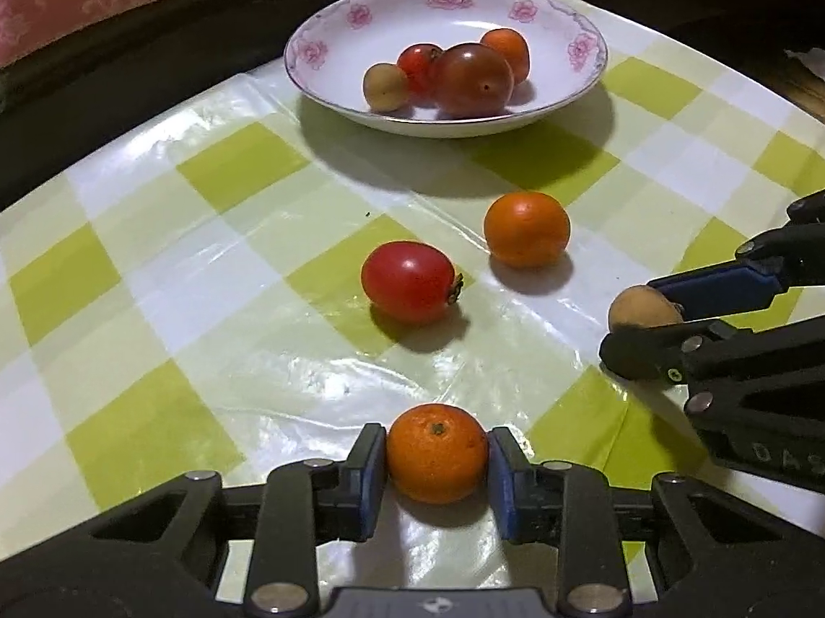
Suppose the tan brown fruit at (x=642, y=305) got nudged directly toward the red tomato at (x=413, y=283). Would it move to the left or right in the image?
A) right B) left

B

If the red tomato at (x=413, y=283) should be pushed away from the tan brown fruit at (x=642, y=305), do the fingers go on its right or left side in the camera image?
A) left B) right

B

